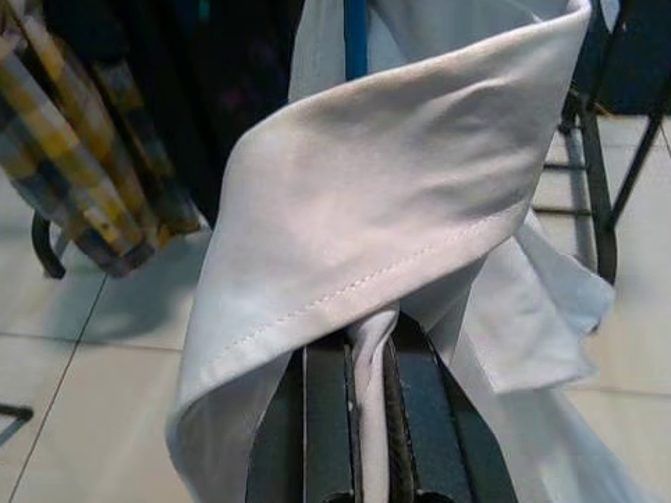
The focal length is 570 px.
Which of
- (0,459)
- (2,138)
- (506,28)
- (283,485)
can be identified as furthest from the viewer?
(0,459)

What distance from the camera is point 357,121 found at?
0.088 metres

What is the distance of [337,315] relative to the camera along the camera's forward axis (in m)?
0.085

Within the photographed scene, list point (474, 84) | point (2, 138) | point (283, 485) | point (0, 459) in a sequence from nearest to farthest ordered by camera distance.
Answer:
point (283, 485), point (474, 84), point (2, 138), point (0, 459)

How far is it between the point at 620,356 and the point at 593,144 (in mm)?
451

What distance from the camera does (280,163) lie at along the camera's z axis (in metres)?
0.089

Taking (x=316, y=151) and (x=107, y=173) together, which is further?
(x=107, y=173)

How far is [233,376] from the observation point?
0.087 m

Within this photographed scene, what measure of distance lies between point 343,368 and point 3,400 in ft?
3.294

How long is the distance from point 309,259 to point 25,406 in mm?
975

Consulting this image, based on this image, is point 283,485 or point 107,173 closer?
point 283,485

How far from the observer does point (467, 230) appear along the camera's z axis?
0.301 feet

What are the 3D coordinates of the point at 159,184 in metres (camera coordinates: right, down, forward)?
(-0.269, -0.103, 0.848)

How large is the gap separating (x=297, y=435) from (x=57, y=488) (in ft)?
3.029

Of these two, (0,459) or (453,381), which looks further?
(0,459)

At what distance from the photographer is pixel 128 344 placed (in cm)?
94.5

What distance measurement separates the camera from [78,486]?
82.7cm

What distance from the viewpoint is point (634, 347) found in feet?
2.976

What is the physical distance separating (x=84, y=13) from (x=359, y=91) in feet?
2.084

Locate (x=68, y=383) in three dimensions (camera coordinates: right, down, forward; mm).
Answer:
(-439, 217, 907)

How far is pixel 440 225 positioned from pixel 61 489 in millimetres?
923

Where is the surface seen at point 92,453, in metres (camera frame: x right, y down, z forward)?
(-0.373, 0.309, 0.849)

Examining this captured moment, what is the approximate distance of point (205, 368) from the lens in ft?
0.289
